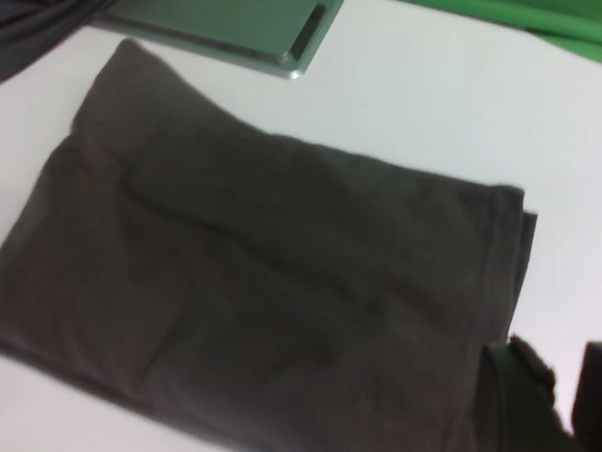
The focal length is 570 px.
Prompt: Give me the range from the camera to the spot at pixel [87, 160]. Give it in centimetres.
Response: That's 42.5 cm.

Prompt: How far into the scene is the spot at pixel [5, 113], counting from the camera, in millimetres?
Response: 512 mm or so.

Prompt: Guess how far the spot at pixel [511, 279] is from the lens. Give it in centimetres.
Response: Estimated at 38.0 cm.

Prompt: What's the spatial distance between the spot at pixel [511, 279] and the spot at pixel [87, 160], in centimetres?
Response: Around 31.2 cm.

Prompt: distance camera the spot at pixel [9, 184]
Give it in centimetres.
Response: I'd estimate 47.3 cm.

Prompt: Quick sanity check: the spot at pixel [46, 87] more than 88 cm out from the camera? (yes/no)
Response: no

